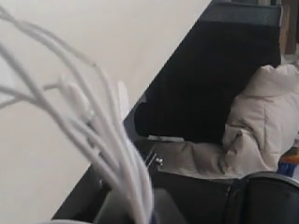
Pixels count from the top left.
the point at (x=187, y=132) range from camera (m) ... 1.381
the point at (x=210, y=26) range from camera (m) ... 1.379
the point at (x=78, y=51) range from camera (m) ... 0.342
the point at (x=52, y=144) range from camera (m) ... 0.335
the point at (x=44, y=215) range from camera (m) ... 0.336
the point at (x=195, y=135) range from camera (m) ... 1.368
